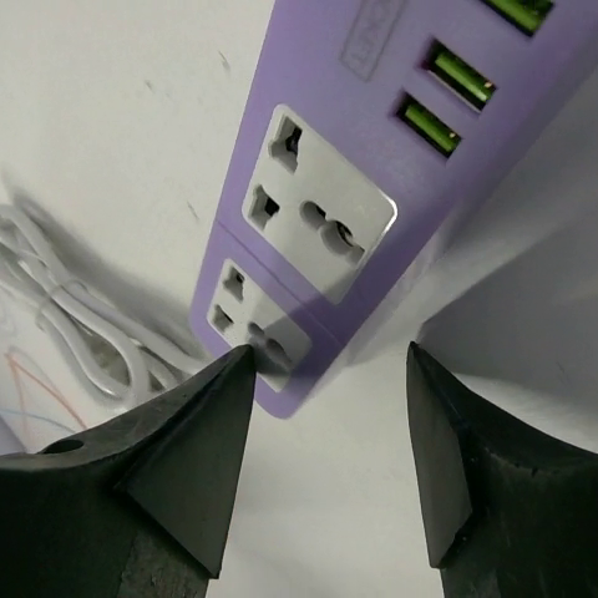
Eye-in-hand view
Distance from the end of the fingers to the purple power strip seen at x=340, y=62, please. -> 3.5 in
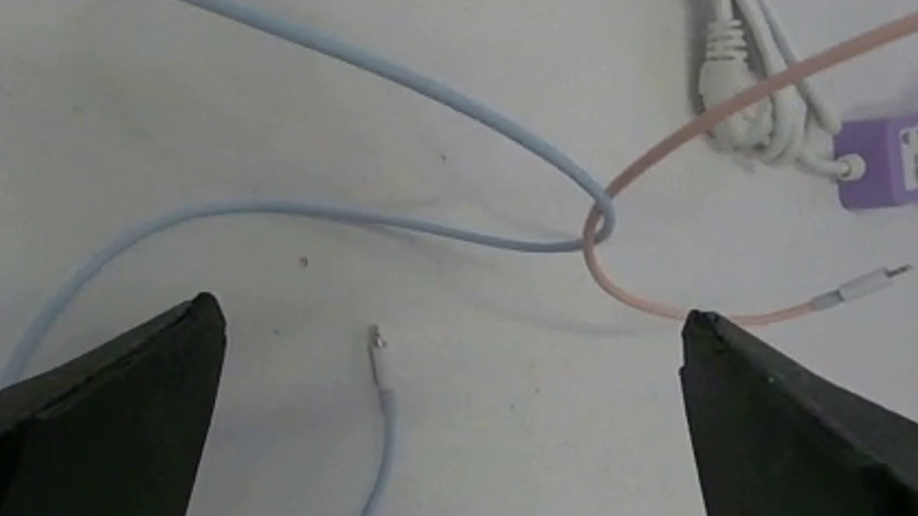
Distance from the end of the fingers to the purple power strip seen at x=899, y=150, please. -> 15.3 in
